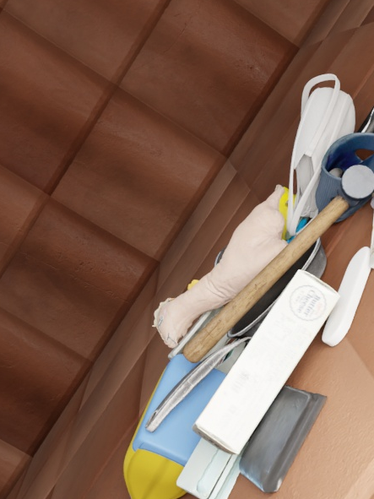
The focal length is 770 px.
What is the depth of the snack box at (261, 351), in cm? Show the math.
Edge pixels: (323, 281), (213, 444)
Actual size parallel to the image plane ~ 22.0 cm
Apparent size = sqrt((323 - 213)**2 + (444 - 281)**2) = 197 px
Distance = focal length * actual size / apparent size = 770 * 22.0 / 197 = 86.0 cm
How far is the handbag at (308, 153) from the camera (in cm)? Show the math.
Edge pixels: (323, 74), (295, 234)
Actual size parallel to the image plane ~ 24.5 cm
Apparent size = sqrt((323 - 295)**2 + (234 - 74)**2) = 162 px
Distance = focal length * actual size / apparent size = 770 * 24.5 / 162 = 116.5 cm
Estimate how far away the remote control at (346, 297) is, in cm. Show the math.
Edge pixels: (367, 247), (329, 346)
Actual size parallel to the image plane ~ 12.2 cm
Apparent size = sqrt((367 - 329)**2 + (346 - 247)**2) = 106 px
Distance = focal length * actual size / apparent size = 770 * 12.2 / 106 = 88.6 cm
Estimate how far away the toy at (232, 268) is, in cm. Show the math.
Edge pixels: (283, 215), (161, 338)
Actual size parallel to the image plane ~ 25.8 cm
Apparent size = sqrt((283 - 161)**2 + (338 - 215)**2) = 173 px
Distance = focal length * actual size / apparent size = 770 * 25.8 / 173 = 114.8 cm
